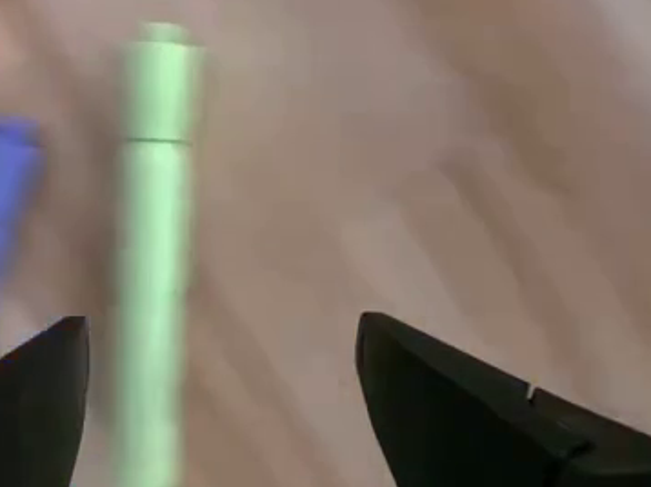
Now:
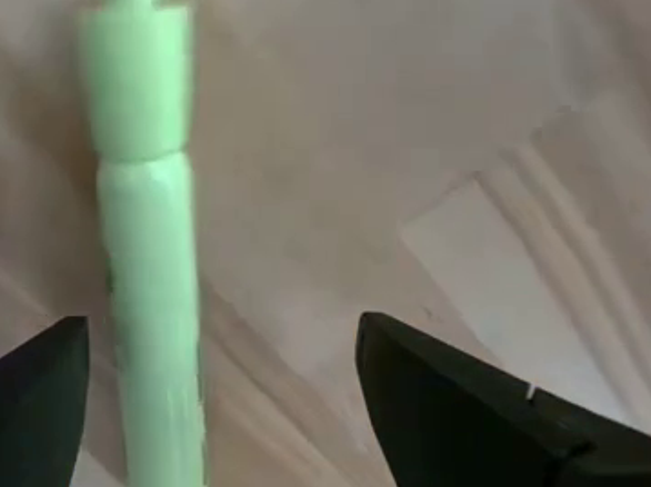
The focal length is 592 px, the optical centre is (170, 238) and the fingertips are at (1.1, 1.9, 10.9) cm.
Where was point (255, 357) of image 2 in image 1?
[225, 325]
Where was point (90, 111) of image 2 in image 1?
[122, 111]
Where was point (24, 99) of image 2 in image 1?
[85, 111]
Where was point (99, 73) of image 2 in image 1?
[129, 83]
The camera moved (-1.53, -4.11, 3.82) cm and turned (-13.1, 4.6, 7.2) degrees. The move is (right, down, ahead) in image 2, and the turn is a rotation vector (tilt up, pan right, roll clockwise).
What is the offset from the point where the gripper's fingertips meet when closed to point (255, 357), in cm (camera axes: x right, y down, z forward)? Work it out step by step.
Match in image 1: (225, 325)
Lens distortion: small
Corrected for the turn = (225, 325) rotated by (13.1, -4.6, -7.2) degrees = (179, 185)
Shift in y = 185 - 357 = -172 px
Pixels from centre = 185 - 238 = -53 px
Depth = (focal length · move down - pixels from centre · move ahead) / shift = (592 · (-4.11) - (-53) · 3.82) / (-172) = (-2433.12 - (-202.46)) / (-172) = -2230.66 / (-172) = 13.0 cm
Right of the camera = (x - centre x) · depth / focal length = (255 - 170) · 13.0 / 592 = 1.9 cm
Down from the camera = (y - centre y) · depth / focal length = (357 - 238) · 13.0 / 592 = 2.6 cm
Offset = (right, down, depth) - fingertips = (1.9, 2.6, 13.0) - (1.1, 1.9, 10.9) = (0.8, 0.7, 2.1) cm
Would closing now pinch that exact spot? no
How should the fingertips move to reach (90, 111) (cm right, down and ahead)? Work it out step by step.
Match in image 1: (122, 111)
Lens distortion: small
Corrected for the turn = (122, 111) rotated by (13.1, -4.6, -7.2) degrees = (42, -32)
Shift in y = -32 - 111 = -143 px
Pixels from centre = -32 - 238 = -270 px
Depth = (focal length · move down - pixels from centre · move ahead) / shift = (592 · (-4.11) - (-270) · 3.82) / (-143) = (-2433.12 - (-1031.4)) / (-143) = -1401.72 / (-143) = 9.8 cm
Right of the camera = (x - centre x) · depth / focal length = (90 - 170) · 9.8 / 592 = -1.3 cm
Down from the camera = (y - centre y) · depth / focal length = (111 - 238) · 9.8 / 592 = -2.1 cm
Offset = (right, down, depth) - fingertips = (-1.3, -2.1, 9.8) - (1.1, 1.9, 10.9) = (-2.4, -4.0, -1.1) cm
Would closing now pinch that exact spot? no
